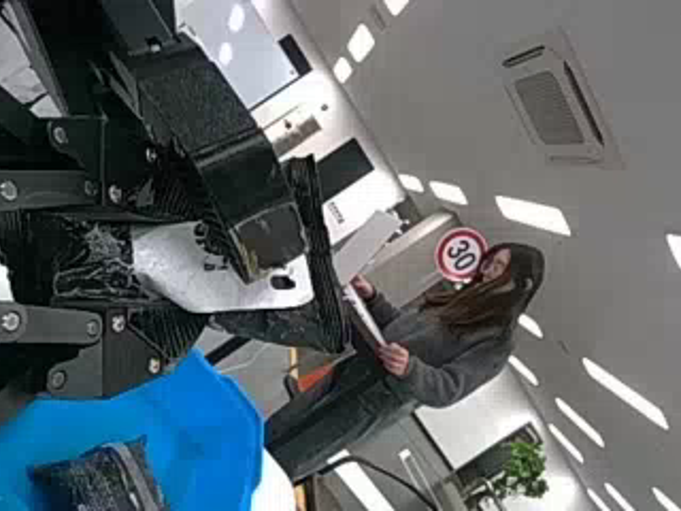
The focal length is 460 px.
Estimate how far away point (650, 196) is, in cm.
286.0
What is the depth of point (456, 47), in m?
3.843
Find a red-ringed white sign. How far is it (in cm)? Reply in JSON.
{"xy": [462, 243], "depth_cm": 393.1}
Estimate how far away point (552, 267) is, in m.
4.619
